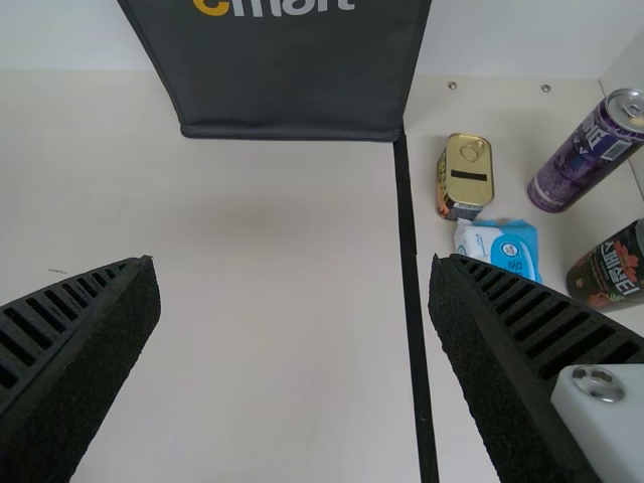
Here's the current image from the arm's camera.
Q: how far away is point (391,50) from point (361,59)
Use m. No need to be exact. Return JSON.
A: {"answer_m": 0.03}
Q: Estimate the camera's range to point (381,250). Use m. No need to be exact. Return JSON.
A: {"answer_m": 0.48}
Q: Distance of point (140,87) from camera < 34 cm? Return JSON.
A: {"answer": false}
